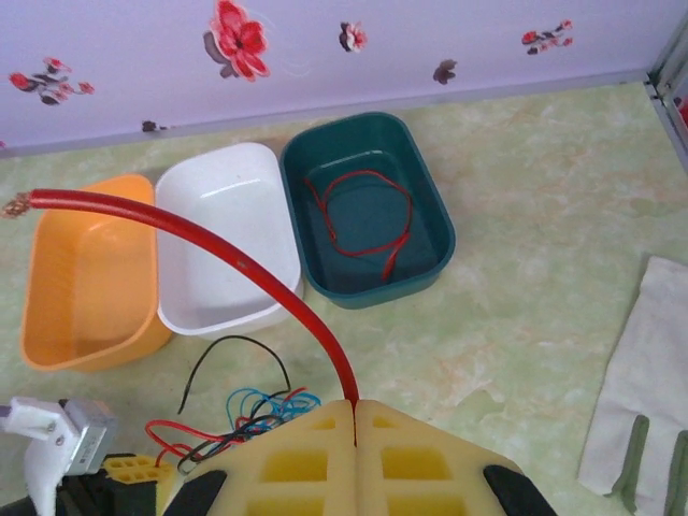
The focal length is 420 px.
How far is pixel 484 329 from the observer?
0.45 metres

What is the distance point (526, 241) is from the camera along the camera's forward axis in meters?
0.49

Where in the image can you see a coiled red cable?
[359, 210]

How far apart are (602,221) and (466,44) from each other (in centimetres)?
29.9

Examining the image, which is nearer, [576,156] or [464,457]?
[464,457]

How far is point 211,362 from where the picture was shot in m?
0.48

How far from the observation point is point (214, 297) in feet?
1.69

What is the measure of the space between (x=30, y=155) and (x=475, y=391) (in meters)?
0.78

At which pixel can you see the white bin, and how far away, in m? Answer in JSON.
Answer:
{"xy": [177, 312], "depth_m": 0.482}

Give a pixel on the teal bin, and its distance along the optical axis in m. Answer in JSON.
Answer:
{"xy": [444, 231], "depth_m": 0.453}

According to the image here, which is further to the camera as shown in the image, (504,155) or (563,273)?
(504,155)

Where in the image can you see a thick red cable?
(215, 242)

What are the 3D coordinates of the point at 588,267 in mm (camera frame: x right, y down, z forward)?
(271, 9, 467)

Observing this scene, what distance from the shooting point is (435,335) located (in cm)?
45.8

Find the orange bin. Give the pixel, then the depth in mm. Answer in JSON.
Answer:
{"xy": [43, 344], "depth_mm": 476}

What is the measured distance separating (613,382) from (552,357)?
5.8 cm

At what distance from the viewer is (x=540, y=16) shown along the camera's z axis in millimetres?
539

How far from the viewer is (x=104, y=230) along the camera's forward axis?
1.927 ft

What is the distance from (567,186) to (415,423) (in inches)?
20.68

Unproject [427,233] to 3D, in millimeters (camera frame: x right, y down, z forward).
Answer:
(97, -30, 508)

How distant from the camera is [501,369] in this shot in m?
0.43

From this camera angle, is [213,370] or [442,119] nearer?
[213,370]

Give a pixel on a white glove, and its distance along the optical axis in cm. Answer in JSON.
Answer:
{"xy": [644, 398], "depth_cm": 39.1}
